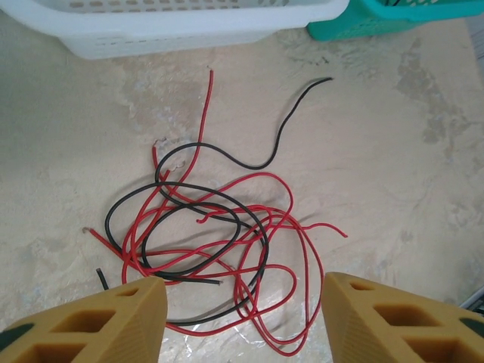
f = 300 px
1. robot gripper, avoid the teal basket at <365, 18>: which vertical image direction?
Down.
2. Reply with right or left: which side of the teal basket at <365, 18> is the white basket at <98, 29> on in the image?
Left.
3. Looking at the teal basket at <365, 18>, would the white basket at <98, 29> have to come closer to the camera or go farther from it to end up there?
Farther.
